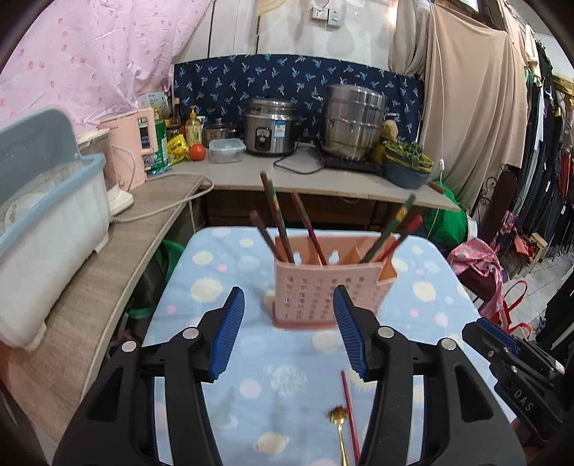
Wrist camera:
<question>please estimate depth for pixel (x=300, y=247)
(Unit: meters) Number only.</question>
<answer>0.313</answer>
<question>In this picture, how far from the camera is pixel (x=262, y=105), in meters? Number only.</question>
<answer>0.822</answer>
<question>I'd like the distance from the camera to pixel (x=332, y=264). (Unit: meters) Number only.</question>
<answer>0.336</answer>
